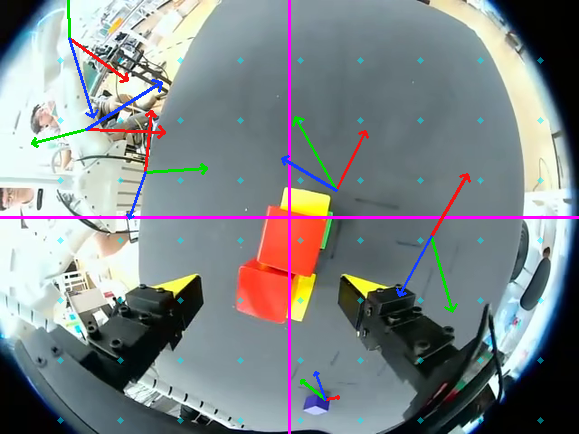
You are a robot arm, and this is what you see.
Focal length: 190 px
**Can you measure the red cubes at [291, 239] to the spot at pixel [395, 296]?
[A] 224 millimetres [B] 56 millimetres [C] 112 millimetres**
B

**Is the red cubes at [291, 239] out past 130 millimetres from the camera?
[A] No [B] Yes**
A

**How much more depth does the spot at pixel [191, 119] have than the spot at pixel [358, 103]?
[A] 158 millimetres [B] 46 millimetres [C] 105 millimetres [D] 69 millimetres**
D

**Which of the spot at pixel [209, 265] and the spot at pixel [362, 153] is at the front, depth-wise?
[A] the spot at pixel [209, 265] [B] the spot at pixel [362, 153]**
B

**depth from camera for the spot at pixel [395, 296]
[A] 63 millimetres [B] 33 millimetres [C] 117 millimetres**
A

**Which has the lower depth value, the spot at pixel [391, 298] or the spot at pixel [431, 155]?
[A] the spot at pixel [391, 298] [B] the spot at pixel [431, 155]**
A

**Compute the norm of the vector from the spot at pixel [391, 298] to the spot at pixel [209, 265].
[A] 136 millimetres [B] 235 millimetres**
B

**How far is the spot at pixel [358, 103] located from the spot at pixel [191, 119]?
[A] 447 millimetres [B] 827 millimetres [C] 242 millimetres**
C

